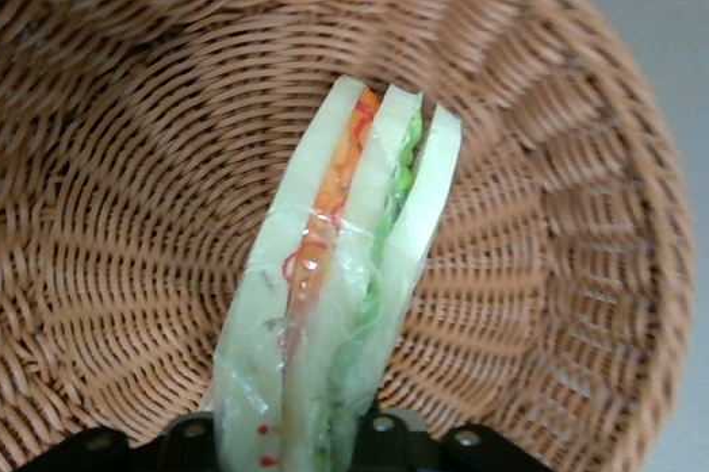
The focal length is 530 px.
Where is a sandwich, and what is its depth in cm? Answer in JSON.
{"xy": [347, 280], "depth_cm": 14.9}
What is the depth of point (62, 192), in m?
0.22
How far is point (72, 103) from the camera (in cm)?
20.8
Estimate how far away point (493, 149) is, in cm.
21.8
